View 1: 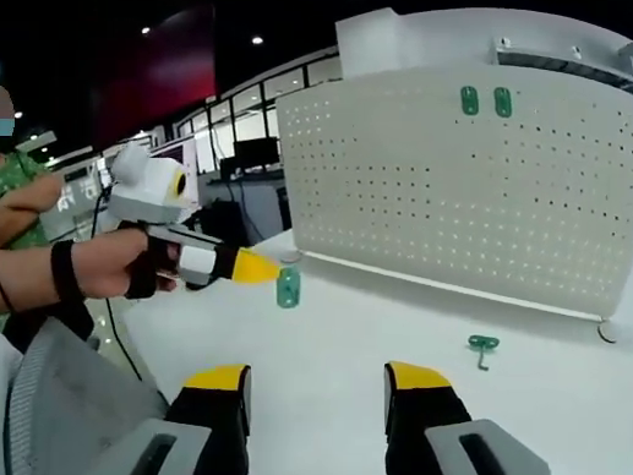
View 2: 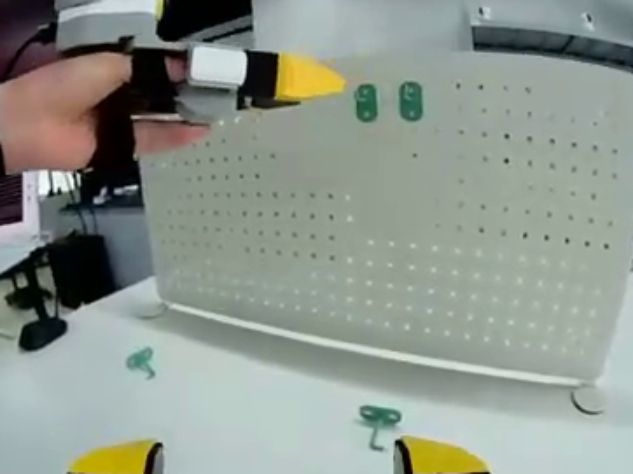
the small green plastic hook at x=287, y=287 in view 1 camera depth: 10 inches
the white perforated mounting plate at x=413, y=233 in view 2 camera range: 16 inches
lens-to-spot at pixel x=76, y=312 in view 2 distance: 24 inches
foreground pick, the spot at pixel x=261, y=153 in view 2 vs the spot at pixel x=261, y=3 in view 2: the spot at pixel x=261, y=153 in view 2
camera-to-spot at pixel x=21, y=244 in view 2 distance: 26 inches
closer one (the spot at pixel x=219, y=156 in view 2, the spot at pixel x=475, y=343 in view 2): the spot at pixel x=475, y=343 in view 2
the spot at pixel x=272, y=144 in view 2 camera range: 18 inches
